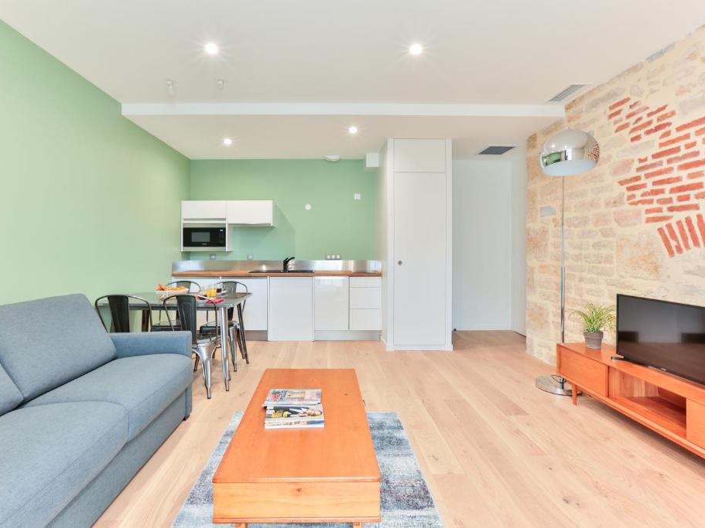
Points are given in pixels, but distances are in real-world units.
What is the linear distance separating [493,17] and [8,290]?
3.67 meters

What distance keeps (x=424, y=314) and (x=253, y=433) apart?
328 cm

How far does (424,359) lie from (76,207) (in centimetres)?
364

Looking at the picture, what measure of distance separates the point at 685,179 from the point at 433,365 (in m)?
2.61

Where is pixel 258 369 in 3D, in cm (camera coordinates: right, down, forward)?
(-95, 108, 382)

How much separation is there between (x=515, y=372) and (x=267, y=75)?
360 centimetres

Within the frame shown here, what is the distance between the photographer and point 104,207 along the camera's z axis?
138 inches

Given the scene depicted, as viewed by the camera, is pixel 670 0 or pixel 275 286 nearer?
pixel 670 0

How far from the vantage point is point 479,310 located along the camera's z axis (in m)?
5.74

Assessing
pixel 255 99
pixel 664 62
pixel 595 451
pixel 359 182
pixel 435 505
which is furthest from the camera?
pixel 359 182

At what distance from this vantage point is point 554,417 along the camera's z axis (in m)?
2.73

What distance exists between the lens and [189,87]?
134 inches

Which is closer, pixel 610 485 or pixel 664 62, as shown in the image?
pixel 610 485

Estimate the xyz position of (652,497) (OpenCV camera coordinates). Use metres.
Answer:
(1.46, 1.14, 1.84)

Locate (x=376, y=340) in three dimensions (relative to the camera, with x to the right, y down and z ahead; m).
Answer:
(0.33, 1.04, 5.10)

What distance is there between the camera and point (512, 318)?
5.71 metres

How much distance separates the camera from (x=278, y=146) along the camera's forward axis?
16.2ft

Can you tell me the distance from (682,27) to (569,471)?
2949 millimetres

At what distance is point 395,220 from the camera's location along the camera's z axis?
180 inches

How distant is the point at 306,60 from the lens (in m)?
2.95

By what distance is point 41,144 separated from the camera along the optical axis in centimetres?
278

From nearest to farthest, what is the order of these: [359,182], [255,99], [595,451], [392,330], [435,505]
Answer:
[435,505] → [595,451] → [255,99] → [392,330] → [359,182]

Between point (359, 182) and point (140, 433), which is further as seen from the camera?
point (359, 182)
